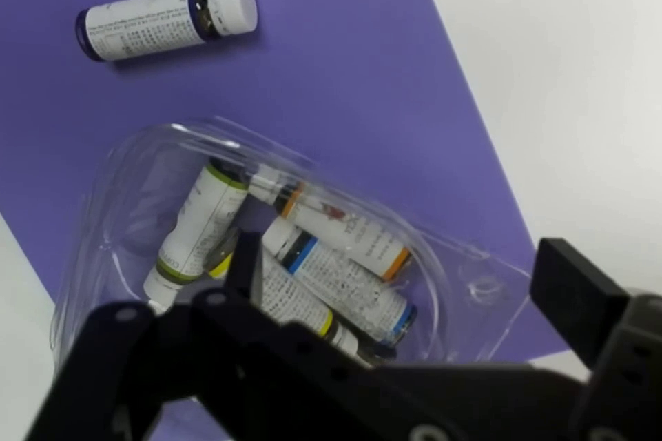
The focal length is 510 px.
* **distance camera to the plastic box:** 7 inches
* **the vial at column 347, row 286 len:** 3 inches
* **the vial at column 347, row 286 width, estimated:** 1 inch
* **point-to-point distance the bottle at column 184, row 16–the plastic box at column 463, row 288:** 6 inches
